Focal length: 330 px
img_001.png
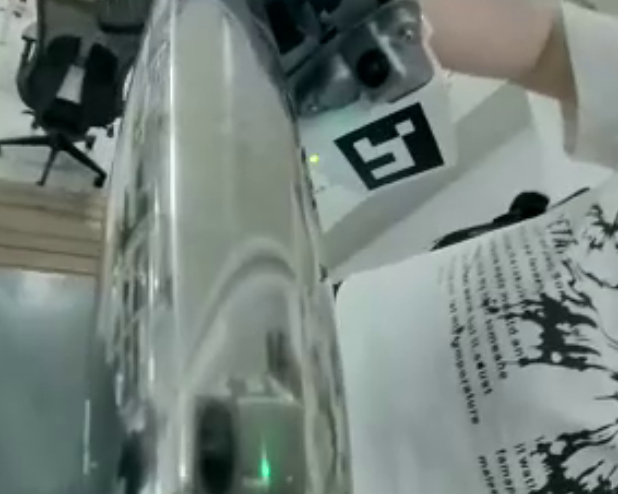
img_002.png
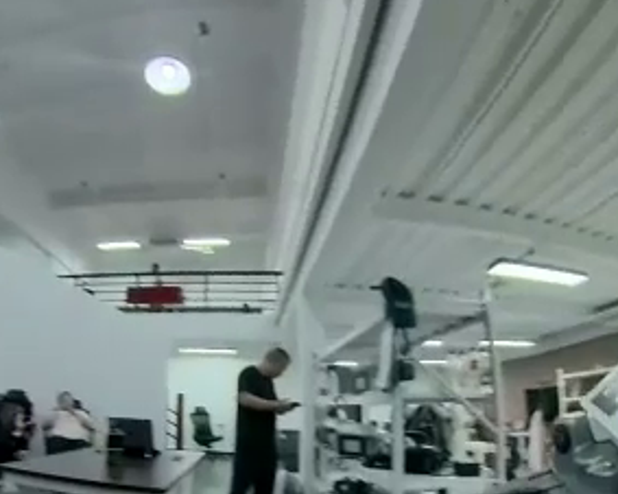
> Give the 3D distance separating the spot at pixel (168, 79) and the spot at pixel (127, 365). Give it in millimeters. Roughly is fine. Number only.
3946
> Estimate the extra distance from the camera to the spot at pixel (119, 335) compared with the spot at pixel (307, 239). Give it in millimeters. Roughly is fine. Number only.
719
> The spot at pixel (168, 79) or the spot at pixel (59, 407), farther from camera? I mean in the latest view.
spot at pixel (168, 79)
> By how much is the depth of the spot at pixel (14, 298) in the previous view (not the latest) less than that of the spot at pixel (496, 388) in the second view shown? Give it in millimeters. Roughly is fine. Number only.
788
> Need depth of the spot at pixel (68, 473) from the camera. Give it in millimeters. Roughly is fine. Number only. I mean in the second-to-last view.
576
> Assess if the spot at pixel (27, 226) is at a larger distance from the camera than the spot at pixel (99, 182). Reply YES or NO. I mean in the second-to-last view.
NO
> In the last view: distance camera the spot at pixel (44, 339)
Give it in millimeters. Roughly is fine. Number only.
3645
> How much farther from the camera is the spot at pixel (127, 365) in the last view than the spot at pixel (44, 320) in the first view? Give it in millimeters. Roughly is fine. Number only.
3098
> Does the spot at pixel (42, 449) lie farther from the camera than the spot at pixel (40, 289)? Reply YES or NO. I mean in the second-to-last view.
NO
